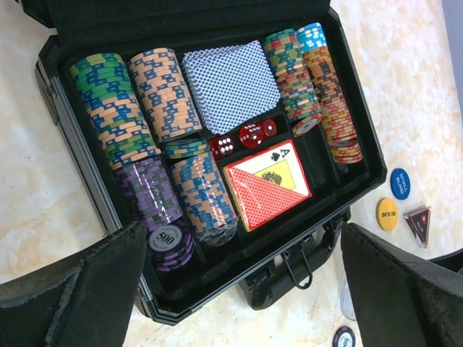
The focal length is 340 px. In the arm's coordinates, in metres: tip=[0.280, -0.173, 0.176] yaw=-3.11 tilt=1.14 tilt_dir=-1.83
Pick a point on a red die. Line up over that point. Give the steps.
Red die: pixel (221, 146)
Spot straight below the gripper: (137, 239)
Gap right in the picture ~ 0.063 m
Gap up in the picture ~ 0.086 m
Picture right, in the arm's axes = (cos(yaw), sin(yaw)) = (cos(-3.11), sin(-3.11)) = (-1.000, -0.032)
Picture up, in the arm's axes = (-sin(yaw), cos(yaw)) = (0.032, -1.000)
Move = gap right * picture right + gap up * picture up = 0.063 * (-1.000, -0.032) + 0.086 * (0.032, -1.000) = (-0.060, -0.088) m
Target = tip + move = (0.280, -0.173) + (-0.060, -0.088) = (0.220, -0.261) m
Distance to move = sqrt((-0.060)**2 + (-0.088)**2) = 0.107 m
Lined up before the move (within 0.02 m)? 0.107 >= 0.02, so no
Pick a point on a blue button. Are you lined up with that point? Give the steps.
Blue button: pixel (399, 180)
Spot straight below the gripper: (137, 239)
Gap right in the picture ~ 0.388 m
Gap up in the picture ~ 0.099 m
Picture right, in the arm's axes = (cos(yaw), sin(yaw)) = (cos(-3.11), sin(-3.11)) = (-1.000, -0.032)
Picture up, in the arm's axes = (-sin(yaw), cos(yaw)) = (0.032, -1.000)
Move = gap right * picture right + gap up * picture up = 0.388 * (-1.000, -0.032) + 0.099 * (0.032, -1.000) = (-0.385, -0.111) m
Target = tip + move = (0.280, -0.173) + (-0.385, -0.111) = (-0.105, -0.284) m
Distance to move = sqrt((-0.385)**2 + (-0.111)**2) = 0.401 m
Lined up (within 0.02 m)? 0.401 >= 0.02, so no
